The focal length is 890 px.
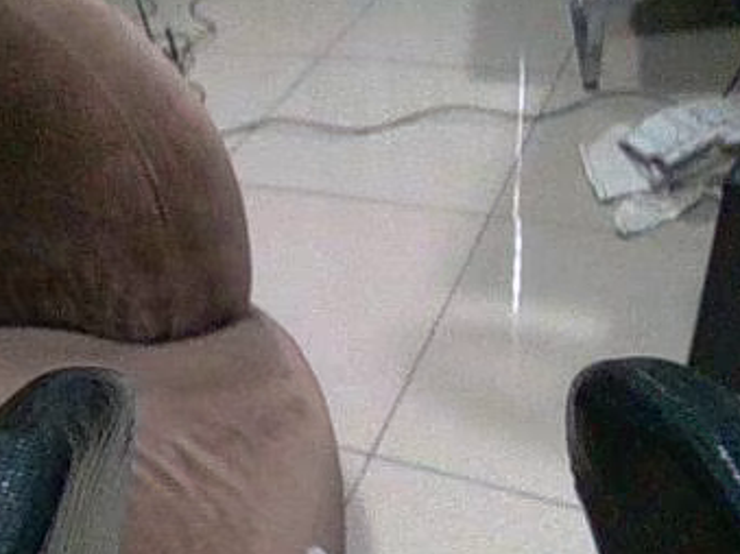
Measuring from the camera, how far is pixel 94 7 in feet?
2.342

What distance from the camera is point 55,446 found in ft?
0.240

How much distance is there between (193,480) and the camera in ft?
2.049

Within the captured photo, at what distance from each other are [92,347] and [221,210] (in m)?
0.179

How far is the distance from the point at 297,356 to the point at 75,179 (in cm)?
24.0

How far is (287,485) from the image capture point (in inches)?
25.12

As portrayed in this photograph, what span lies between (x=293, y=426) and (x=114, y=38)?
1.107ft

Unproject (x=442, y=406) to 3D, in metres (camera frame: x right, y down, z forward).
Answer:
(0.090, 0.169, 1.167)

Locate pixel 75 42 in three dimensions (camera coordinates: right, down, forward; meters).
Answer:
(-0.231, -0.184, 0.685)

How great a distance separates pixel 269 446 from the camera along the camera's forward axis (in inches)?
26.11

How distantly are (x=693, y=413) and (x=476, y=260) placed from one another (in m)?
1.325

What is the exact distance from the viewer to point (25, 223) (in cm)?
72.2

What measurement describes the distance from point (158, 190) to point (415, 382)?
1.992 ft

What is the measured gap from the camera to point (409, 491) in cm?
106.0

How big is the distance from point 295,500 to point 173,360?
184 millimetres

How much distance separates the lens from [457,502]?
40.98 inches

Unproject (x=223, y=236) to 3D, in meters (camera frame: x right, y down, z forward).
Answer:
(-0.121, -0.033, 0.721)

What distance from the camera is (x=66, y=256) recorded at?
72.6 centimetres
